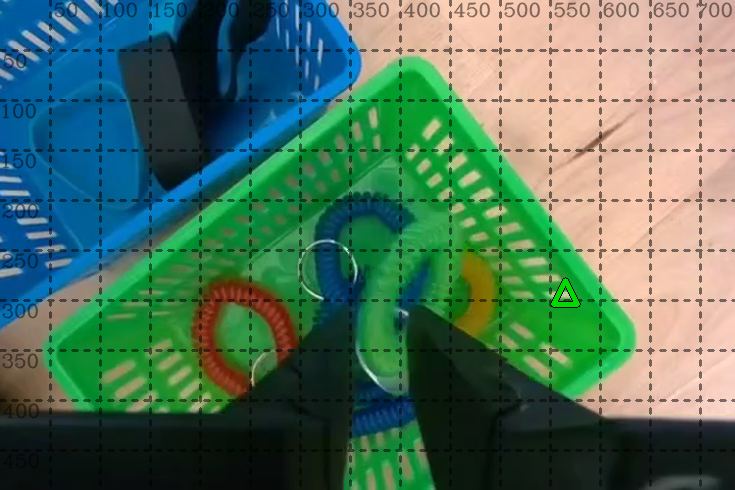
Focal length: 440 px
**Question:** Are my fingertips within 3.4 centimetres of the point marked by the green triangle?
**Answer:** No.

